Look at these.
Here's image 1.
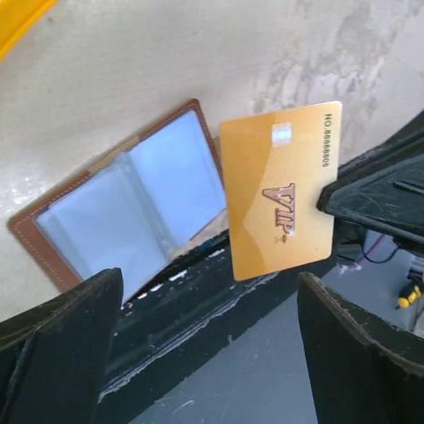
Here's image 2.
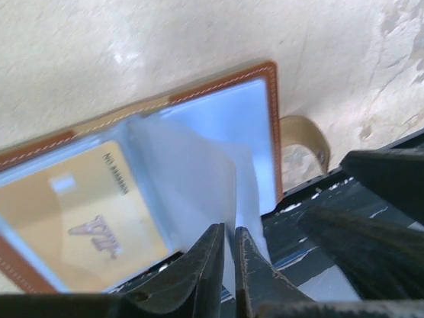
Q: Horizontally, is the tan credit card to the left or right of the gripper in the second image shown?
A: left
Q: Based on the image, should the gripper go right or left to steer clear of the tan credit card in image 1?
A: left
